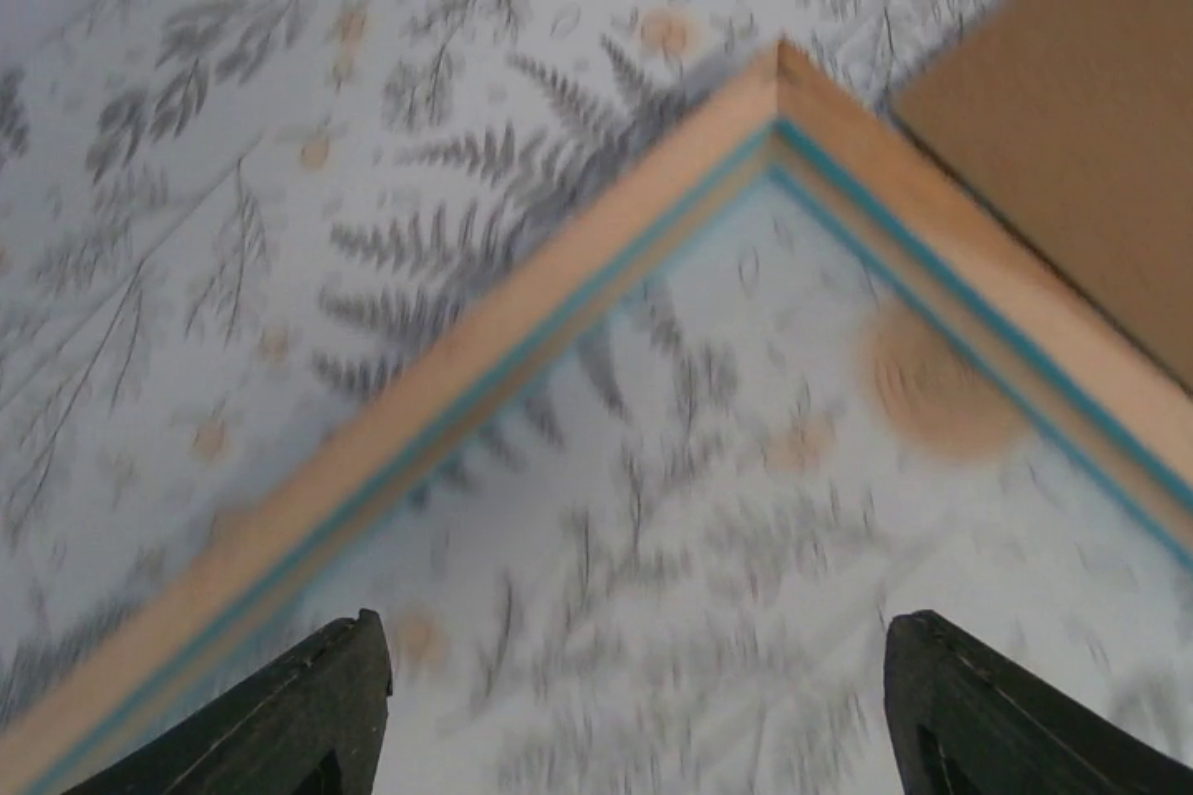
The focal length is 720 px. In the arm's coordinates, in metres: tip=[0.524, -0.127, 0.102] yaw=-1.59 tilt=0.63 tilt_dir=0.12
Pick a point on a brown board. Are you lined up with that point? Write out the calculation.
Brown board: pixel (1115, 115)
Spot straight below the gripper: (667, 597)
Offset right in the picture ≈ 0.118 m
Offset up in the picture ≈ 0.120 m
Picture right, in the arm's axes = (cos(yaw), sin(yaw)) = (cos(-1.59), sin(-1.59)) = (-0.019, -1.000)
Picture up, in the arm's axes = (-sin(yaw), cos(yaw)) = (1.000, -0.019)
Move = offset right × picture right + offset up × picture up = 0.118 × (-0.019, -1.000) + 0.120 × (1.000, -0.019) = (0.118, -0.120) m
Goal = tip + move = (0.524, -0.127) + (0.118, -0.120) = (0.642, -0.247) m
Length of the move = √(0.118² + (-0.120)²) = 0.168 m
Lined up (within 0.02 m)? 0.168 ≥ 0.02, so no
